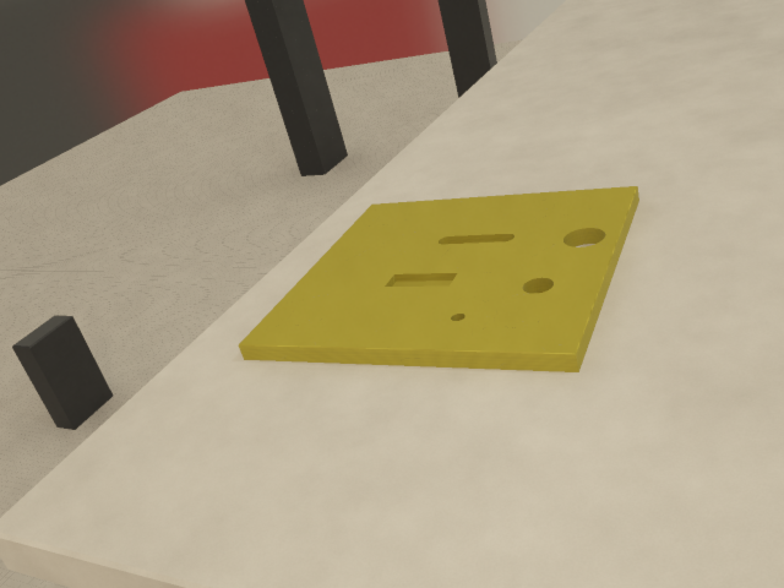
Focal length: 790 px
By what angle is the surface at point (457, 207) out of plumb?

Roughly 90°

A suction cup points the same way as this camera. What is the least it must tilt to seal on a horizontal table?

Roughly 63°

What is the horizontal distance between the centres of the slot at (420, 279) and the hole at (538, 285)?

Roughly 0.08 meters

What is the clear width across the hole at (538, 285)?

Roughly 0.02 meters

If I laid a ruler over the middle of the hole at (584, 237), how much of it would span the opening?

Roughly 0.03 meters

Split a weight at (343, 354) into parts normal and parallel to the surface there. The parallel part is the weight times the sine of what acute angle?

Roughly 89°

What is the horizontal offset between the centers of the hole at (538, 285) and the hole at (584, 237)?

Roughly 0.06 meters

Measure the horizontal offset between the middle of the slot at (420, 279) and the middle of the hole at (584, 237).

Roughly 0.11 meters

